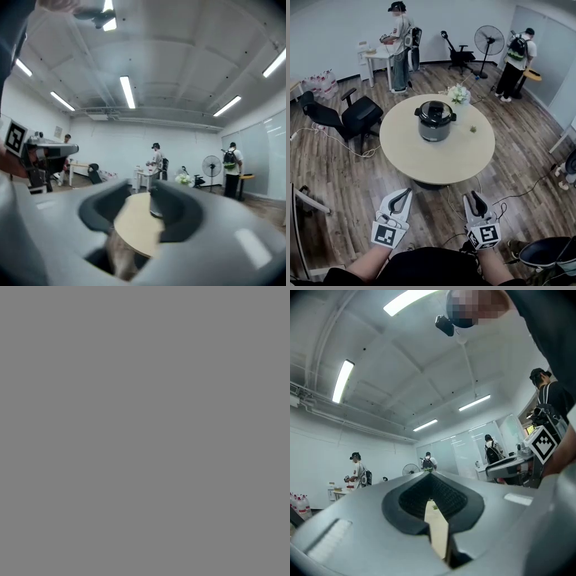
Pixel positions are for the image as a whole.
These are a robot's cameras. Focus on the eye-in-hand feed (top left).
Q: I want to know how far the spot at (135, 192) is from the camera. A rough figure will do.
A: 268 centimetres.
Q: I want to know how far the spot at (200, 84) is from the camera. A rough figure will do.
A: 229 centimetres.
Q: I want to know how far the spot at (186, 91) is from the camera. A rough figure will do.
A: 276 centimetres.
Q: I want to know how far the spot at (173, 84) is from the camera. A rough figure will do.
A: 255 centimetres.
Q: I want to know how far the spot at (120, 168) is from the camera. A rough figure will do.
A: 350 centimetres.
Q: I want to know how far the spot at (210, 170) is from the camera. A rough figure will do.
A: 262 centimetres.
